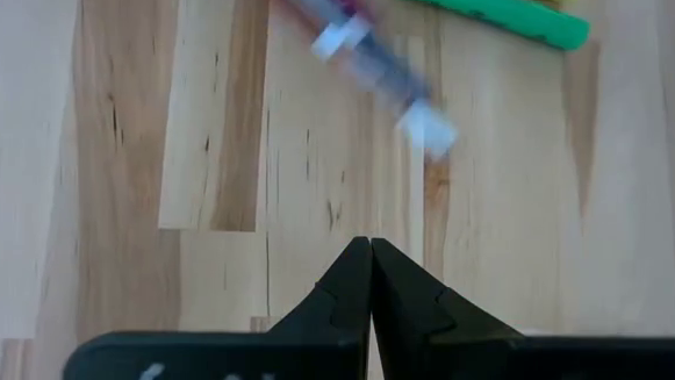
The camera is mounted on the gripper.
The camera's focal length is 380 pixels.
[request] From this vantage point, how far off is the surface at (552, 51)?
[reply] Roughly 236 millimeters from the viewpoint.
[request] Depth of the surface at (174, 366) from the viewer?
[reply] Estimated at 35 millimeters.
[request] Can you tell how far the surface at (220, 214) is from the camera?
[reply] The depth is 180 millimeters.
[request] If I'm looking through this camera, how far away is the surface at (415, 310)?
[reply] Maybe 66 millimeters.
